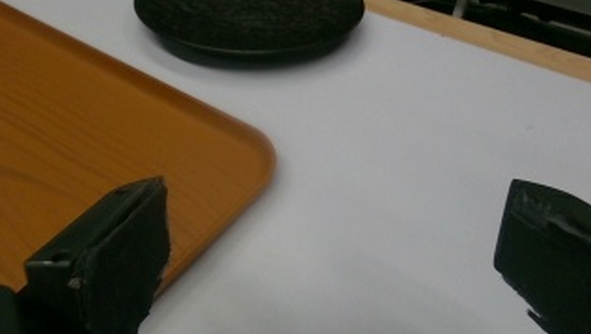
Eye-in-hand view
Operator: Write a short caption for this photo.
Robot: Gripper above a white tabletop
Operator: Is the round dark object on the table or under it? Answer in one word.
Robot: On
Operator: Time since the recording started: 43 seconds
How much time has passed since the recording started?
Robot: 43 seconds have passed since the recording started.
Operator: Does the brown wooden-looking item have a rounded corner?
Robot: Yes, it does.
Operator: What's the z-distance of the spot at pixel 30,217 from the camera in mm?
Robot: 215
